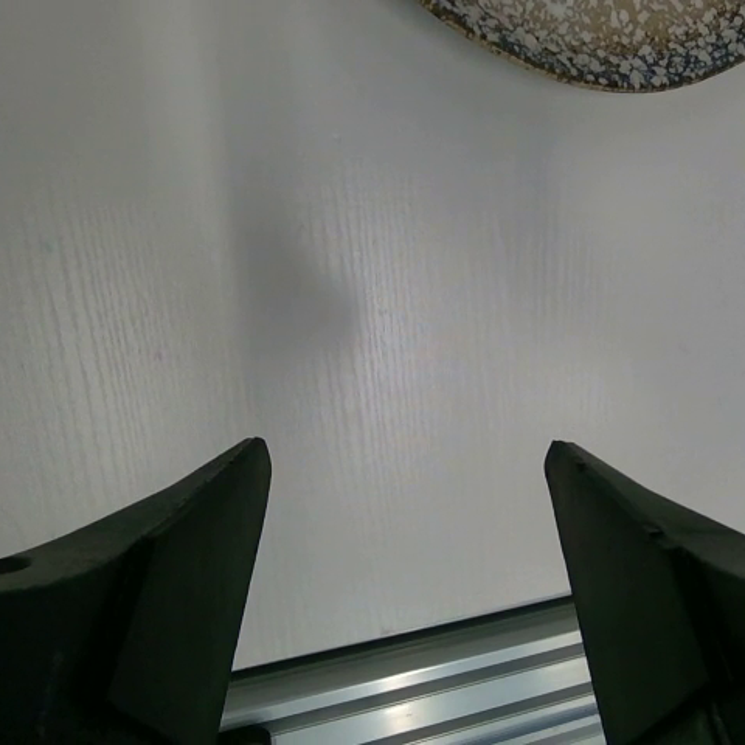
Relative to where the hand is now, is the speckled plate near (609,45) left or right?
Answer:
right
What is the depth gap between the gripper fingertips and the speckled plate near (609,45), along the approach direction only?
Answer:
~17.5 cm
